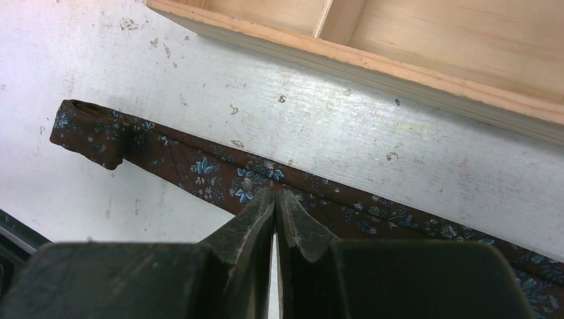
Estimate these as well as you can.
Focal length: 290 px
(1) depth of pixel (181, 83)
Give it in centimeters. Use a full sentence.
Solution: The camera is separated from pixel (181, 83) by 22.4 centimeters.
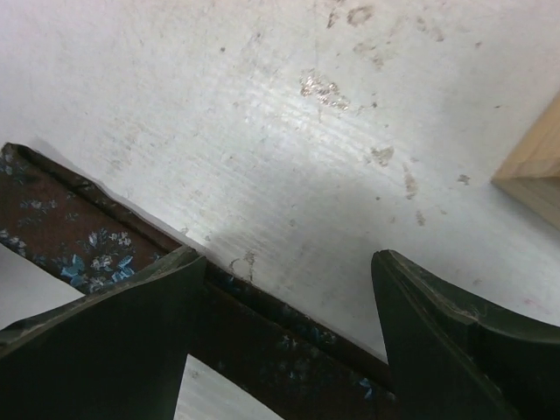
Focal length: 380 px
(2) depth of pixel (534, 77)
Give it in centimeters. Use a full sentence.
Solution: The camera is separated from pixel (534, 77) by 14.0 centimeters.
